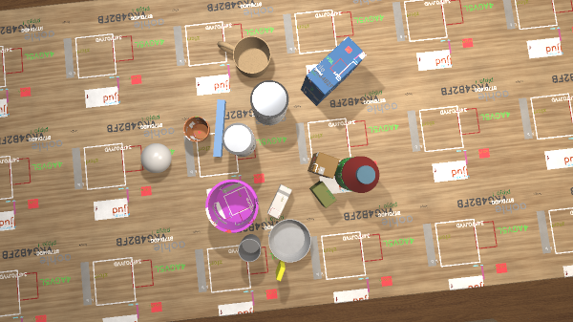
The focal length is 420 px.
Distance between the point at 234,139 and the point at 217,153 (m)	0.120 metres
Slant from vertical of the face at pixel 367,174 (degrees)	90°
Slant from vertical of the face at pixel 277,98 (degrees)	90°
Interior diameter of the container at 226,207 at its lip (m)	0.084 metres
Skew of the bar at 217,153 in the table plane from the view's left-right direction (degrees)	86°
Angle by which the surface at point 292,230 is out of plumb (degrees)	90°
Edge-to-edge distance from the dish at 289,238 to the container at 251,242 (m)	0.015 metres
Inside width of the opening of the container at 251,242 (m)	0.038 metres
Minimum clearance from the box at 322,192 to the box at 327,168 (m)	0.010 metres
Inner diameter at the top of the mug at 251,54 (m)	0.067 metres
